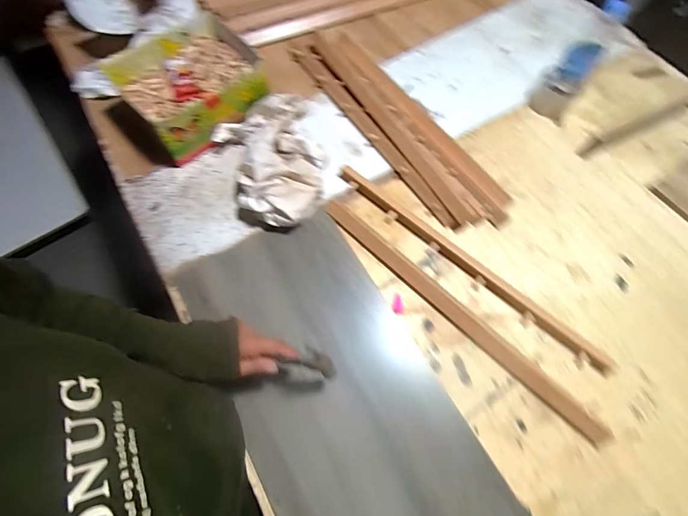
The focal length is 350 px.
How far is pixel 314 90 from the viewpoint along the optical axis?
0.780 meters

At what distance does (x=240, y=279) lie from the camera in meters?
0.596

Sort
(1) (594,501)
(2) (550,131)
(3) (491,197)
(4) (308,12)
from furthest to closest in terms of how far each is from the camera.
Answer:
(4) (308,12) → (2) (550,131) → (3) (491,197) → (1) (594,501)

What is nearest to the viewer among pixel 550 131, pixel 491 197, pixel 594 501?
pixel 594 501

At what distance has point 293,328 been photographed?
0.567m

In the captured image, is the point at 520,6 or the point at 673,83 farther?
the point at 520,6

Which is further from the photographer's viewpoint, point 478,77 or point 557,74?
point 478,77

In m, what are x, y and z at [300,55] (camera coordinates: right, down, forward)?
(-0.100, -0.462, 0.795)

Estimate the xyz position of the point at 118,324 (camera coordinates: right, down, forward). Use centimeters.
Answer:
(-26.5, 7.8, 41.0)

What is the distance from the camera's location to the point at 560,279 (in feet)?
2.001

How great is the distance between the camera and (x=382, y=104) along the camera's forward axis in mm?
711

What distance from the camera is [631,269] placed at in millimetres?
608

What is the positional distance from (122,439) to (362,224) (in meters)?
0.484

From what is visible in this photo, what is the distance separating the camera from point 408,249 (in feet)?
2.042

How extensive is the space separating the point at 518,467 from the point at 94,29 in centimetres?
110.4

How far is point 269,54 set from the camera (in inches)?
32.05

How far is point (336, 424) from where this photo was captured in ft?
1.733

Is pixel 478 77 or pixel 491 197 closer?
pixel 491 197

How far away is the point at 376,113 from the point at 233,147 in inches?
11.83

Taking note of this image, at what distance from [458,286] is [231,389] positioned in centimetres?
39.9

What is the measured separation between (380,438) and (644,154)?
756 millimetres

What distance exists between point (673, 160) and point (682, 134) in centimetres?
7.7

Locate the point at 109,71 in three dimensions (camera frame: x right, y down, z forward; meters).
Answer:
(-0.432, -0.343, 0.642)
